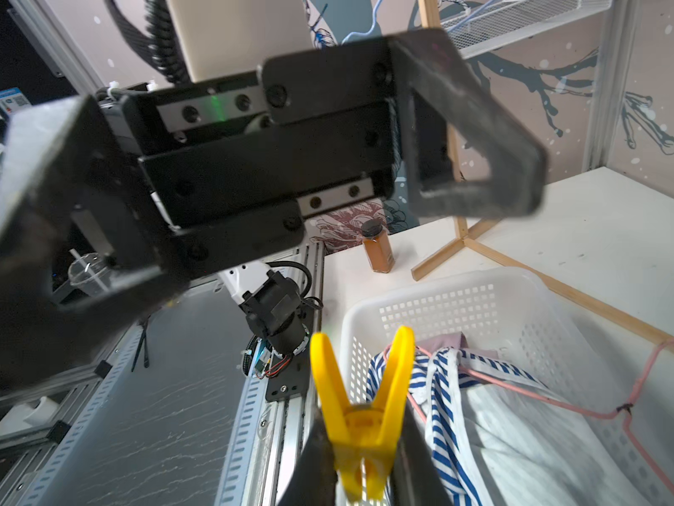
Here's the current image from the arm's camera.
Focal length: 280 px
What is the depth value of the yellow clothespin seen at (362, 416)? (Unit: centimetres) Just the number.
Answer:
8.2
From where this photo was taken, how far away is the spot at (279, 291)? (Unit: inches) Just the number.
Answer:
18.1
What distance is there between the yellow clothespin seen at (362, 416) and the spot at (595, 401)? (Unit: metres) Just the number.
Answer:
0.299
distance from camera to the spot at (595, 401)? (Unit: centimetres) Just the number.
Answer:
24.6
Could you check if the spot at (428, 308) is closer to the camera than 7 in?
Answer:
No
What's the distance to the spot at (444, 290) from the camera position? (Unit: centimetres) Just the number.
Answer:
39.4
